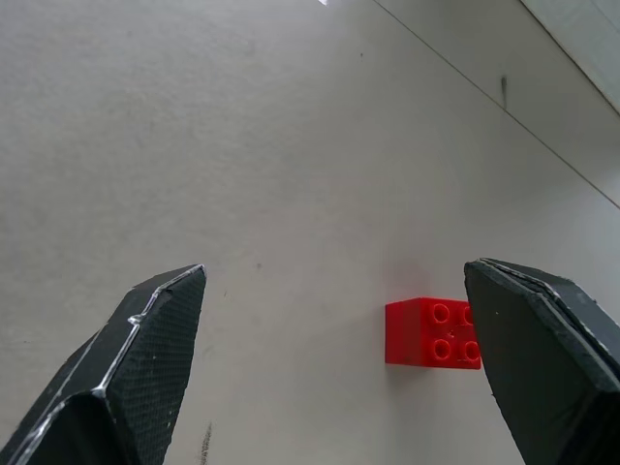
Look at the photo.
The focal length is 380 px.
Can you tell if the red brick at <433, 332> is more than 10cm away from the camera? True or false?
True
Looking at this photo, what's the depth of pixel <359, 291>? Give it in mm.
199
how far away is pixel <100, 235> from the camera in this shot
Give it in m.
0.17
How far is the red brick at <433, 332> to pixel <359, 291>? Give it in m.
0.04
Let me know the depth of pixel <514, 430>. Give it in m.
0.08
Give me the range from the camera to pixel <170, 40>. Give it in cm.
20
